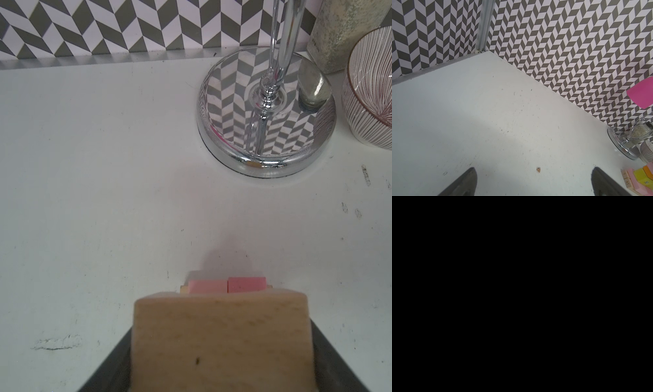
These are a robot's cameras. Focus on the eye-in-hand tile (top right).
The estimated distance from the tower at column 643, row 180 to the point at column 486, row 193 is 428 mm.
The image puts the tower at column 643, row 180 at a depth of 287 mm.
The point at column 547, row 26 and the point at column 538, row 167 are 468 mm apart.
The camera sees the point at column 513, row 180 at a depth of 202 mm.
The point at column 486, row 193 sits 176 mm from the camera.
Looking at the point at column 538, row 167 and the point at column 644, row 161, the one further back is the point at column 644, row 161.
